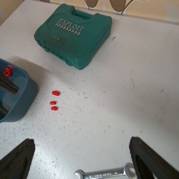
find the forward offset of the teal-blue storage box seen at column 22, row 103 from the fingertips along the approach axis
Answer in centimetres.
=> 18.5 cm forward.
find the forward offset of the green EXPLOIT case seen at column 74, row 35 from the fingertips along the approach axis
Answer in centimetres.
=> 30.4 cm forward.
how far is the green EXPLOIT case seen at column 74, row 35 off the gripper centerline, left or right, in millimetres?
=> Just about 22 mm to the left.
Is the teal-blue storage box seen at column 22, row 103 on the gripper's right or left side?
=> Going by the photo, left.
